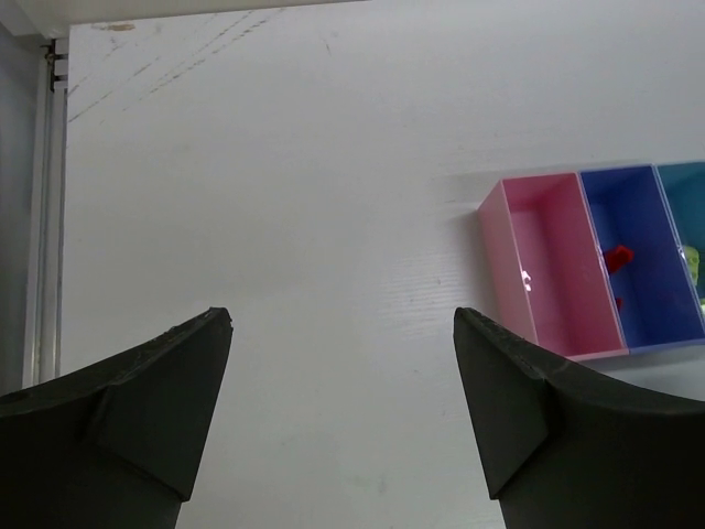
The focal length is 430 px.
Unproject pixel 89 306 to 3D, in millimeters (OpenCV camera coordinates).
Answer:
(-257, 35, 413)

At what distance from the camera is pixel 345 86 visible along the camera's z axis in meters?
0.487

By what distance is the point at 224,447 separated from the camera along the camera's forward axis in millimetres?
385

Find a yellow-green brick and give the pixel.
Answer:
[694,262]

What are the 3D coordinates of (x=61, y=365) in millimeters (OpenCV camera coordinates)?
(-275, 88, 399)

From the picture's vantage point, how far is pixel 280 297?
1.387 ft

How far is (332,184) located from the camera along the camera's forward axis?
456 mm

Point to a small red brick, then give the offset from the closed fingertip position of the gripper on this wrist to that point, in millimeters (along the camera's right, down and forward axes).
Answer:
(617, 258), offset (262, -28, 269)

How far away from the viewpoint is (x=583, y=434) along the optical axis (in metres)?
0.065

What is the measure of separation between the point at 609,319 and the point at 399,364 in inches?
7.35

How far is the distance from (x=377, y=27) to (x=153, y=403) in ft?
1.735

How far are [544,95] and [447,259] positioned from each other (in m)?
0.235

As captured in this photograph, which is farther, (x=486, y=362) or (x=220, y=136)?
(x=220, y=136)

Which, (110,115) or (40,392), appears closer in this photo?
(40,392)

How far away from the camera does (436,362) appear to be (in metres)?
0.412

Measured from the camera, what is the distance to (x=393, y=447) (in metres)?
0.390

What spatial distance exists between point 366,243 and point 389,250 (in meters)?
0.025

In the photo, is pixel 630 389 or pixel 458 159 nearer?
pixel 630 389

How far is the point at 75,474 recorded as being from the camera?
6.9 centimetres
